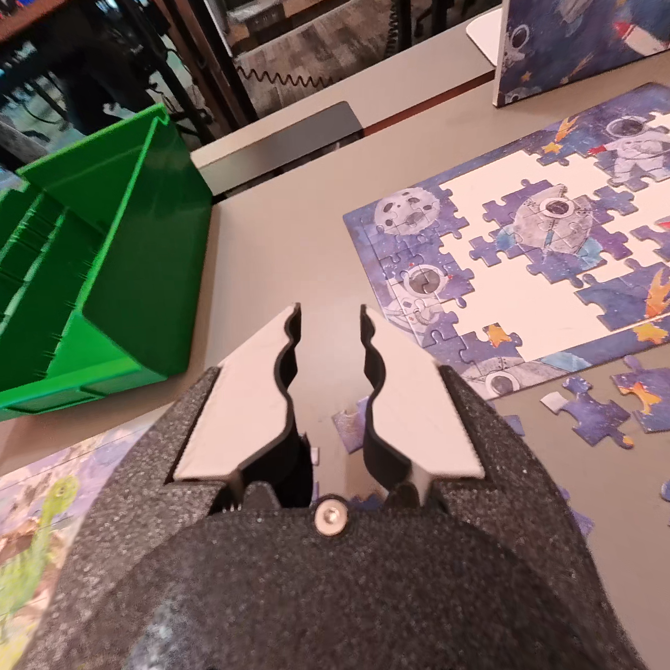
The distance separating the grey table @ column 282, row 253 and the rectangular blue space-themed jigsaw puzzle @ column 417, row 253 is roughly 13.4 cm.
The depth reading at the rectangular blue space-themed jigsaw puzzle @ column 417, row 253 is 23.9 cm.
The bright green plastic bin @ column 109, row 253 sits 19.2 cm from the camera.
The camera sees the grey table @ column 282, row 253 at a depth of 28.8 cm.
